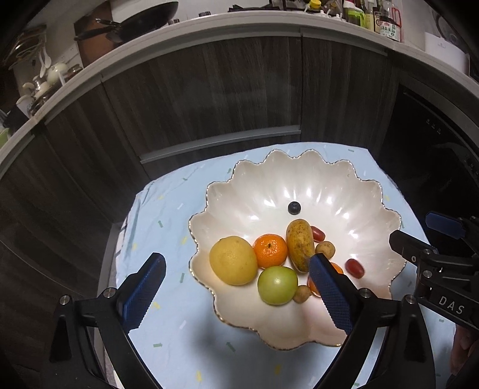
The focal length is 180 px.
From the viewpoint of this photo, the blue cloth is 18.5cm away.
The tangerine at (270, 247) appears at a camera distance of 21.7cm.
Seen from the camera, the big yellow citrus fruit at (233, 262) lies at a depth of 19.2cm.
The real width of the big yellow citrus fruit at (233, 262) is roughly 5.2cm.
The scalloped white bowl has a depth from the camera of 28.9cm.
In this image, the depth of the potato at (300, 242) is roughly 20.4cm.
